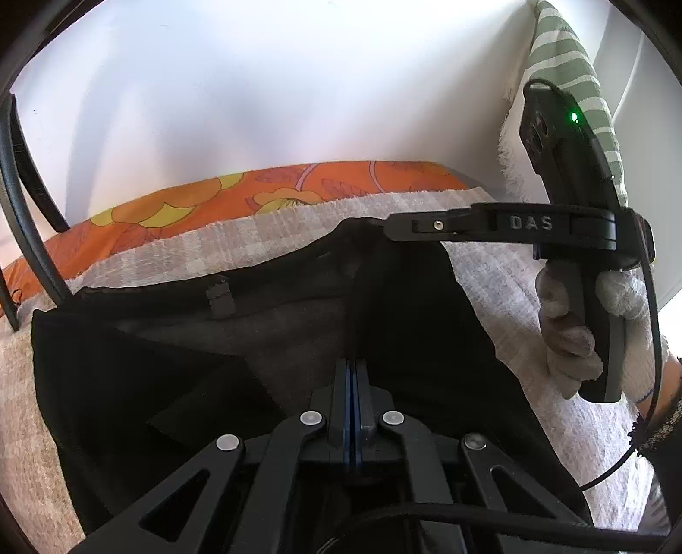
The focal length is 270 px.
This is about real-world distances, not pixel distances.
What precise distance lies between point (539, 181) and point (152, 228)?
430 mm

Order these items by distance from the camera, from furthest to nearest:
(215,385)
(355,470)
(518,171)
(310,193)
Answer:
(518,171)
(310,193)
(215,385)
(355,470)

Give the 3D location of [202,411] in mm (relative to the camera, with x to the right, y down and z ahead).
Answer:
(-56, 52, 85)

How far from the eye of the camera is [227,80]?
0.155 meters

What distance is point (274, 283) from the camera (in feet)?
0.457

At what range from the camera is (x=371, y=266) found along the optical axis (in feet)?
0.505

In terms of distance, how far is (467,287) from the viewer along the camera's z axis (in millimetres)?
176

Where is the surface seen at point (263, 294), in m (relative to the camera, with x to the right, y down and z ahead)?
(-0.040, 0.009, 0.134)

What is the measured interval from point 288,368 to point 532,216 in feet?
0.418

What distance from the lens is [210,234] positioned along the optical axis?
0.513 ft

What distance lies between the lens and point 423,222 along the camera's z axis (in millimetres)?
149

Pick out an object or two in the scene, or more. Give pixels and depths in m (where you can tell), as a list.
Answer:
- beige checked blanket (264, 231): 0.168 m
- black garment (178, 367): 0.096 m
- green striped pillow (566, 74)

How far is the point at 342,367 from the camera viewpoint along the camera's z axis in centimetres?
10.6

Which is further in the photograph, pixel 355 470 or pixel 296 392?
pixel 296 392

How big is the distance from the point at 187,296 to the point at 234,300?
0.086 feet

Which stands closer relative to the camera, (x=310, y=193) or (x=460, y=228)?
(x=460, y=228)

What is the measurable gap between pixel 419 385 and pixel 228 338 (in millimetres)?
92

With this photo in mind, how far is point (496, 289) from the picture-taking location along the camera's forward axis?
0.184 m
